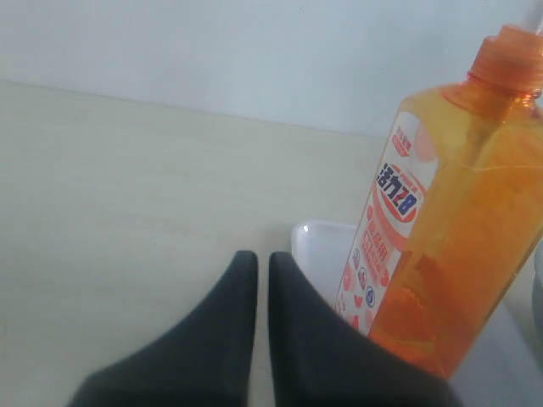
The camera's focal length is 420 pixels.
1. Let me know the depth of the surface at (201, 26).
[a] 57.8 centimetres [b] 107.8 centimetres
[a]
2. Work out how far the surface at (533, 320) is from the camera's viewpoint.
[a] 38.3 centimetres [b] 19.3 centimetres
[a]
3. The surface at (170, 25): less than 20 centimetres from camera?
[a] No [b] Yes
[a]
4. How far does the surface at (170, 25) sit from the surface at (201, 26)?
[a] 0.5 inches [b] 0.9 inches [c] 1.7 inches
[c]
